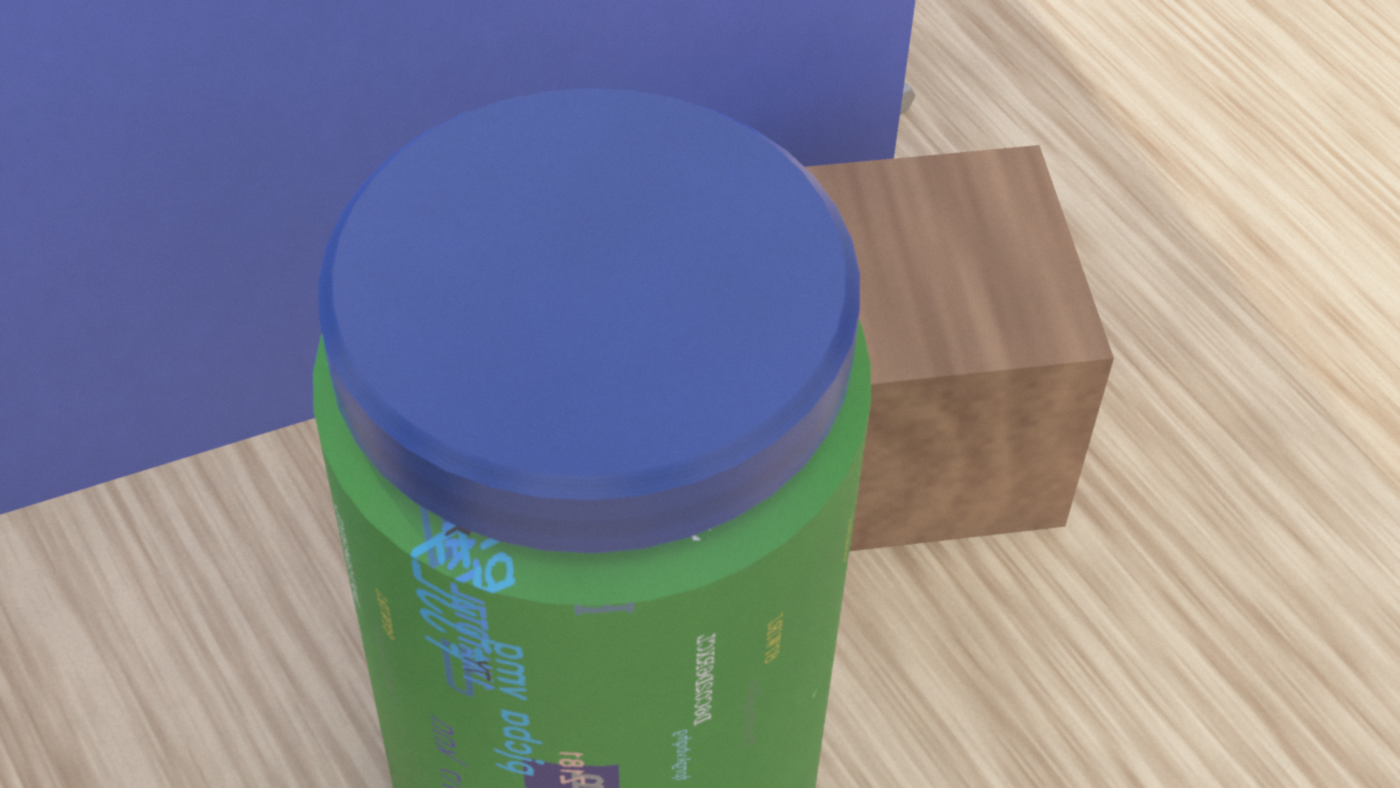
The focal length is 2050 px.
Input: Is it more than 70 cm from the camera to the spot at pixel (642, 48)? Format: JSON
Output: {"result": false}
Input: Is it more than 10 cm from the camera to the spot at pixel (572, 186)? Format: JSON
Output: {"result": true}
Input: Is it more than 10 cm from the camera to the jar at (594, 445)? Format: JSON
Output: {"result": true}
